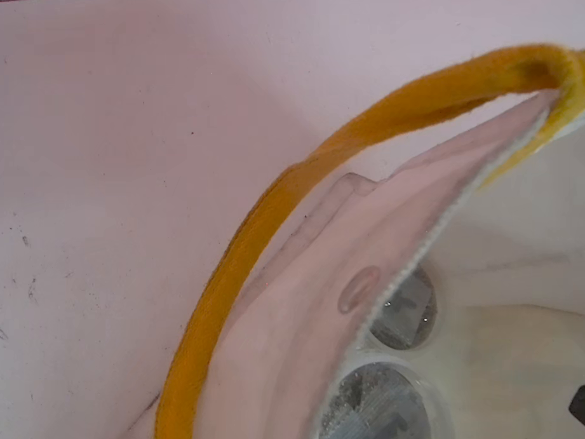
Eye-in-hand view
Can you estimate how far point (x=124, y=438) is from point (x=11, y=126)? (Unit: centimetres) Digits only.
21.0

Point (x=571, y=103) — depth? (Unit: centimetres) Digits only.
11.2

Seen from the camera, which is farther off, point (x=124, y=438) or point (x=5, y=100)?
point (x=5, y=100)

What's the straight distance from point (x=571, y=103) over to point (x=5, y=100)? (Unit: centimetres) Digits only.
32.1

